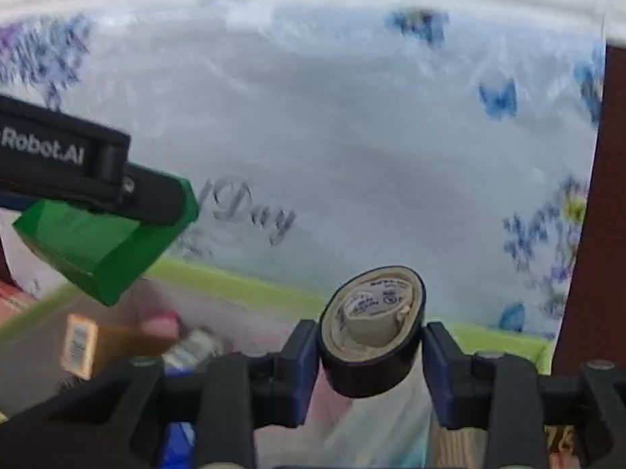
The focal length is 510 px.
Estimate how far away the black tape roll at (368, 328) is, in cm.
13.6
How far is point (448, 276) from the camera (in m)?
0.269
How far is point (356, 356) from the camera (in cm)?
12.4
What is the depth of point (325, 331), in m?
0.132
